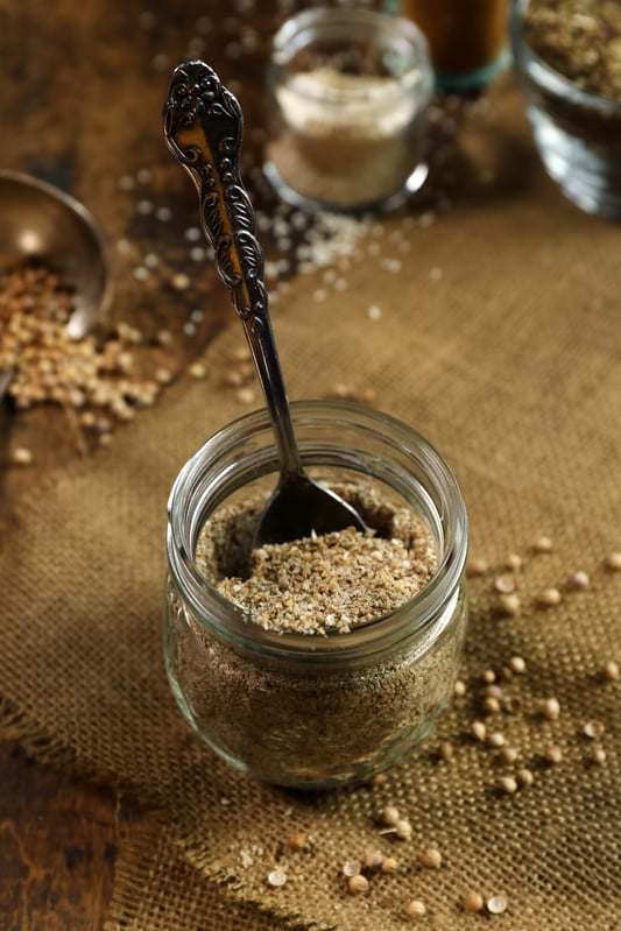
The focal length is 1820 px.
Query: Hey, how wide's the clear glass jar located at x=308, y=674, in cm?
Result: Approximately 6.4 cm
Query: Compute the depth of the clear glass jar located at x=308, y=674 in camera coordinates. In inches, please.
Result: Approximately 14.6 in
